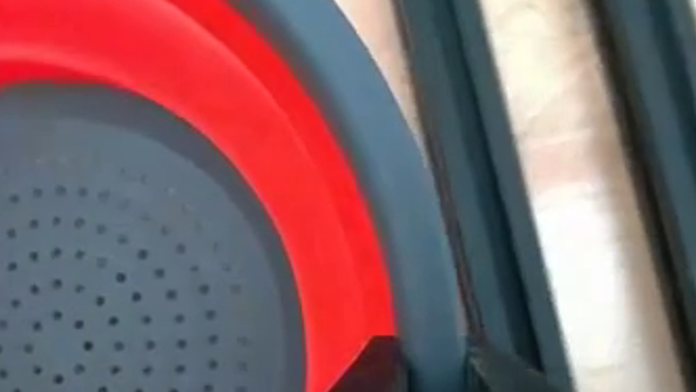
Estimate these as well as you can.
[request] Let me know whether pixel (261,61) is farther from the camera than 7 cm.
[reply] yep
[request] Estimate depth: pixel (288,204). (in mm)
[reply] Maybe 131 mm.
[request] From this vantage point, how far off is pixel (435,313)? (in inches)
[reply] I'd say 3.7 in.
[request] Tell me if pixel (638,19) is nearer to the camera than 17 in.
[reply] yep
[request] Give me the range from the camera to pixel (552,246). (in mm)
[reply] Around 188 mm.
